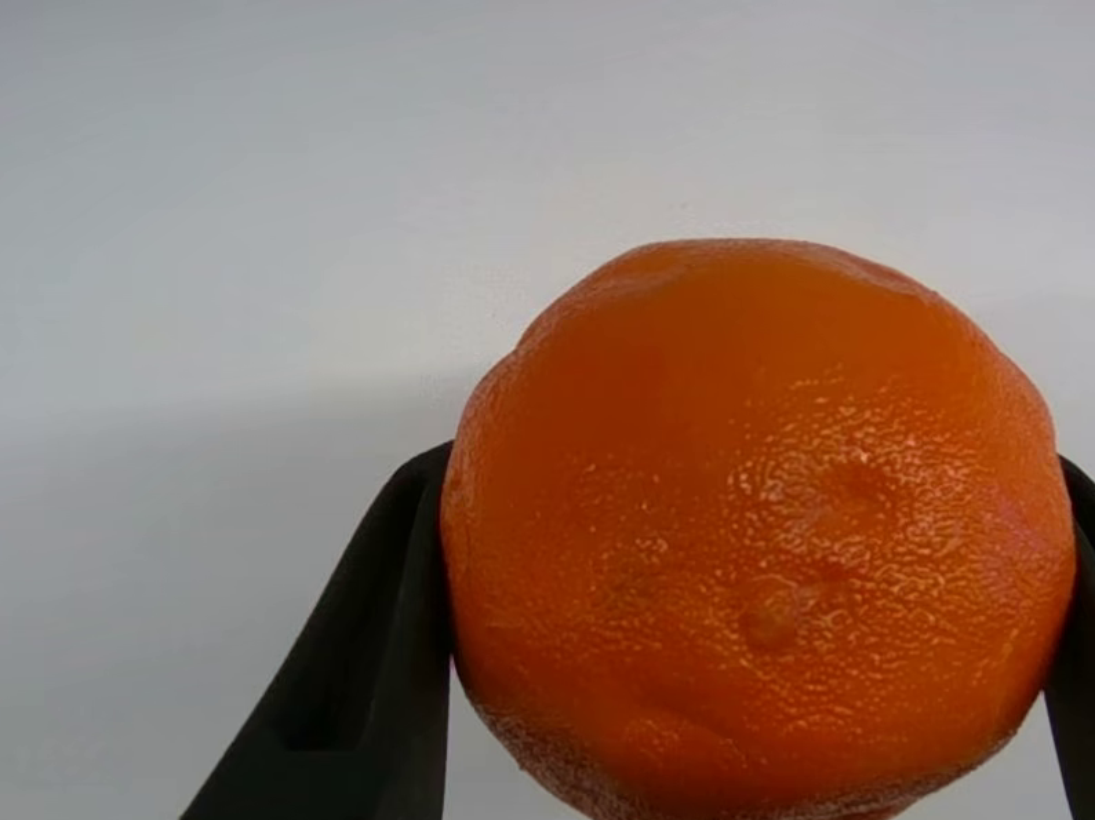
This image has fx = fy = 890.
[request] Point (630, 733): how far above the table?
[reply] ~13.8 centimeters
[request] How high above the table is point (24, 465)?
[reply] ~0.0 centimeters
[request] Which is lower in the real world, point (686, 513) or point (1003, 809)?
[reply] point (1003, 809)
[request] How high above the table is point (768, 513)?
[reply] ~14.0 centimeters
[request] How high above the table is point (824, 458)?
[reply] ~13.9 centimeters
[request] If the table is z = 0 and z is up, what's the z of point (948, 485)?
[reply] ~13.7 centimeters
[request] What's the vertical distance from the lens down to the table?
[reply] ~21.7 centimeters
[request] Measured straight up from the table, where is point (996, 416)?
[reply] ~13.1 centimeters
